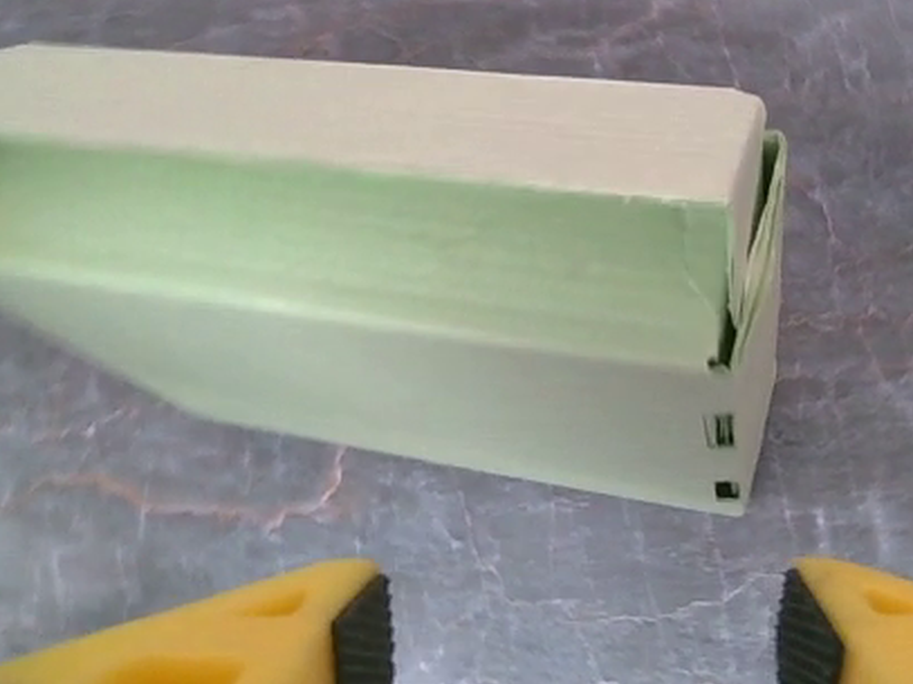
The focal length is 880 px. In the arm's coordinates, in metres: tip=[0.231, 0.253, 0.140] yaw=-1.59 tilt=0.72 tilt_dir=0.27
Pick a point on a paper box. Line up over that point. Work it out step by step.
Paper box: pixel (499, 274)
Where the gripper would land: (713, 527)
Gap right in the image ≈ -0.017 m
Gap up in the image ≈ 0.041 m
Image right, in the arm's axes = (cos(yaw), sin(yaw)) = (cos(-1.59), sin(-1.59)) = (-0.019, -1.000)
Image up, in the arm's axes = (-sin(yaw), cos(yaw)) = (1.000, -0.019)
Move = gap right × image right + gap up × image up = -0.017 × (-0.019, -1.000) + 0.041 × (1.000, -0.019) = (0.041, 0.016) m
Goal = tip + move = (0.231, 0.253) + (0.041, 0.016) = (0.272, 0.269) m
Length of the move = √(0.041² + 0.016²) = 0.044 m
Lined up before the move (within 0.02 m)? 0.044 ≥ 0.02, so no
